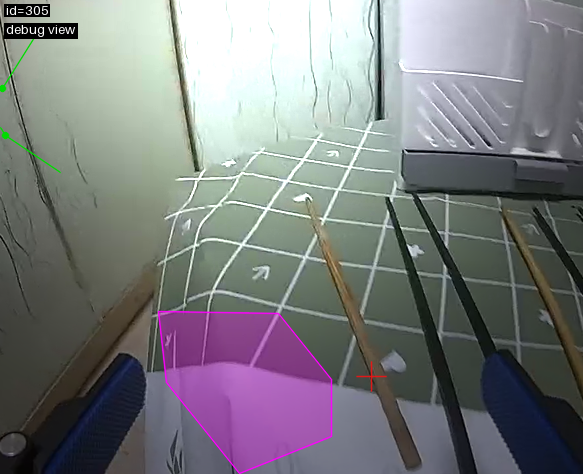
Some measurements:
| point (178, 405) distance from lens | 23.7 cm |
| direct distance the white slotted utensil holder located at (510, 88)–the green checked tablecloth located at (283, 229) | 22.2 cm |
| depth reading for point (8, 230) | 51.6 cm |
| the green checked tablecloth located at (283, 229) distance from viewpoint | 31.6 cm |
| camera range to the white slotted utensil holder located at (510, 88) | 28.8 cm |
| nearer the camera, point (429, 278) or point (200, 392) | point (200, 392) |
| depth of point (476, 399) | 18.2 cm |
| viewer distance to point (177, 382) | 24.9 cm |
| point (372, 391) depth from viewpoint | 19.4 cm |
